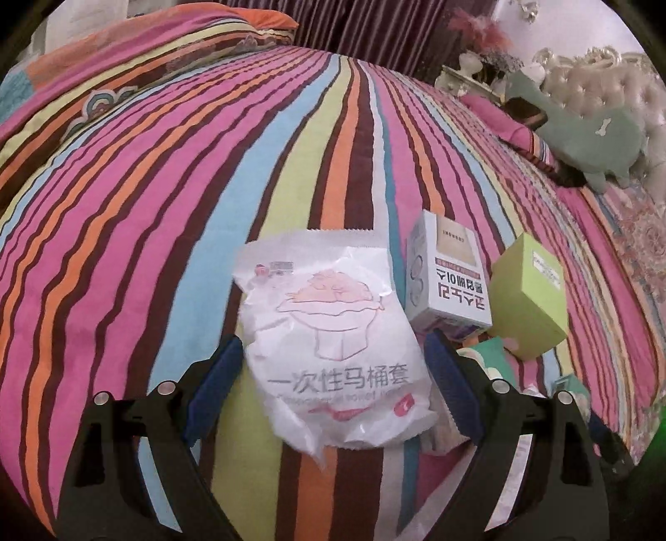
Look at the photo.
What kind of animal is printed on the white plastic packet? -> The packet has no animal picture on it; it shows a pink drawing of a bathtub-like basin.
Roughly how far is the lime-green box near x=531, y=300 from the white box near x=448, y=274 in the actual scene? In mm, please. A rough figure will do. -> 59 millimeters.
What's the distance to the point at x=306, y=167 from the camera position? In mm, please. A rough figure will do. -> 206 millimeters.
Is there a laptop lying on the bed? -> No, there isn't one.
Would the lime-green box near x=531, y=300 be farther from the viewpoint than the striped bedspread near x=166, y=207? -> No.
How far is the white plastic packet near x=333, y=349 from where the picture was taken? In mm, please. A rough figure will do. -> 94 millimeters.
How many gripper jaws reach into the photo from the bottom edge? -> Two gripper jaws reach in from the bottom.
